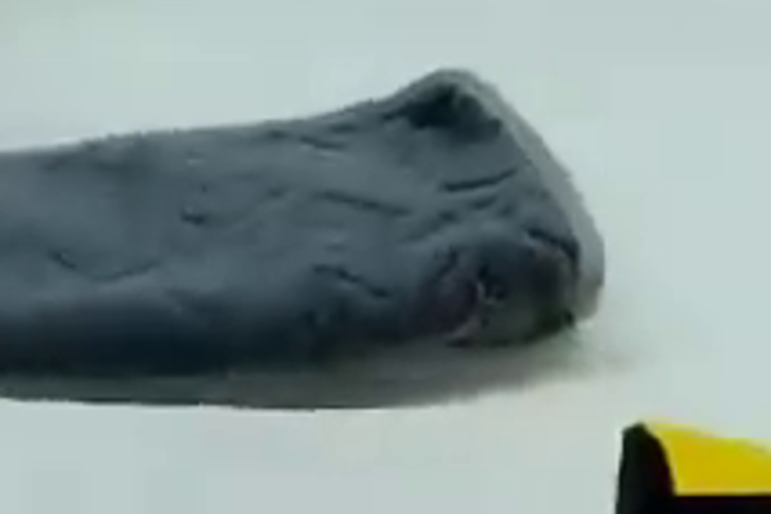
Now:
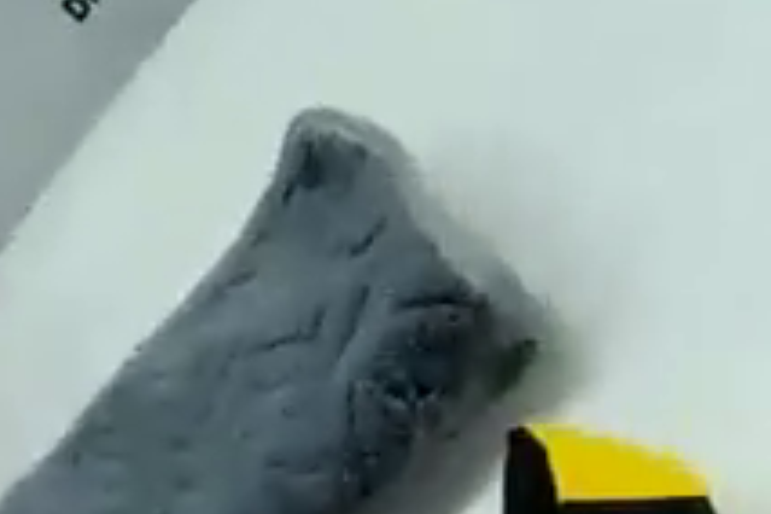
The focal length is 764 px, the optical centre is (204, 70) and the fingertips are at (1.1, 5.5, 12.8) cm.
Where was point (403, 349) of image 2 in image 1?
[506, 257]
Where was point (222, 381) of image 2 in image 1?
[271, 198]
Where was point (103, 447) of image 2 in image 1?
[93, 178]
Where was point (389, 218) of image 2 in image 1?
[500, 180]
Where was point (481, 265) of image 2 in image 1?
[586, 246]
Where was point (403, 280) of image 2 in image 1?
[528, 218]
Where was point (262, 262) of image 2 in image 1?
[344, 144]
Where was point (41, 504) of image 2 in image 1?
out of view
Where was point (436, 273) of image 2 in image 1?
[561, 229]
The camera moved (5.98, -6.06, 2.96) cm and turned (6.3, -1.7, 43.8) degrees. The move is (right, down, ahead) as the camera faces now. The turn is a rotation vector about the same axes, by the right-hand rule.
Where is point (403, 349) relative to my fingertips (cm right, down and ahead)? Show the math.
Match in image 1: (506, 257)
Lens distortion: too large to triangulate
Estimated depth ≈ 14.5 cm
Right of the camera ≈ 4.1 cm
Down from the camera ≈ 5.7 cm
From the fingertips = (right, down, depth) - fingertips = (4.1, 5.7, 14.5) - (1.1, 5.5, 12.8) = (3.0, 0.2, 1.7) cm
Between the fingers? no
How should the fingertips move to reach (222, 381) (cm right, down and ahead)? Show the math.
Match in image 1: (271, 198)
Lens distortion: too large to triangulate
Estimated depth ≈ 23.4 cm
Right of the camera ≈ 0.6 cm
Down from the camera ≈ 10.1 cm
From the fingertips = (right, down, depth) - fingertips = (0.6, 10.1, 23.4) - (1.1, 5.5, 12.8) = (-0.5, 4.6, 10.6) cm
Between the fingers? no
